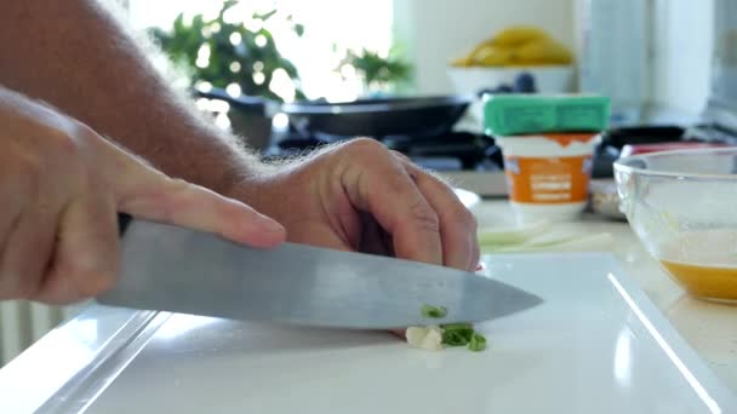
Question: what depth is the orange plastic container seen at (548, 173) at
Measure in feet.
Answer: 5.2 feet.

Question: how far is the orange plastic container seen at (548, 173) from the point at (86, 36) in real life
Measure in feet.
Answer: 1.5 feet.

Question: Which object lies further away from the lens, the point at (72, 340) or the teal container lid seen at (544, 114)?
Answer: The teal container lid seen at (544, 114).

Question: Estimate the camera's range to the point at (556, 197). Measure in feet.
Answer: 5.2 feet.

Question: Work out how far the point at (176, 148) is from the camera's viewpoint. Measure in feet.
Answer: 4.5 feet.

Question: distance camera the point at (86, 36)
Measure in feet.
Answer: 4.6 feet.

